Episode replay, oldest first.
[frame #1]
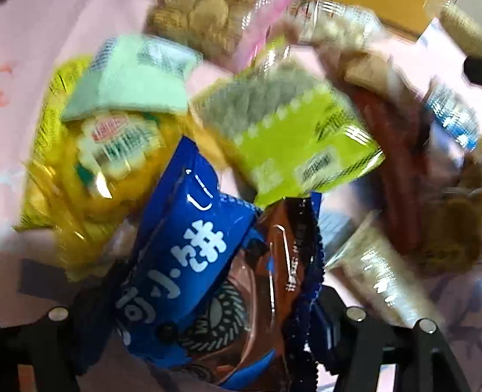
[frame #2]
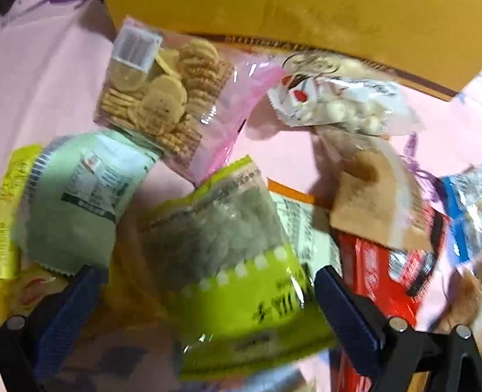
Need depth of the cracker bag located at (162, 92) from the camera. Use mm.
134mm
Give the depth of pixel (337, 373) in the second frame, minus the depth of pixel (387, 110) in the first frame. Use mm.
-28mm
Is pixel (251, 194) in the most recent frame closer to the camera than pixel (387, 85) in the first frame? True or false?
true
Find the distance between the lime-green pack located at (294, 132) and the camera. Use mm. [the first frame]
144mm
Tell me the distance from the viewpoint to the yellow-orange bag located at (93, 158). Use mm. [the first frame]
103mm
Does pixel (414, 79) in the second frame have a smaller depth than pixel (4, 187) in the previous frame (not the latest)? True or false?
false
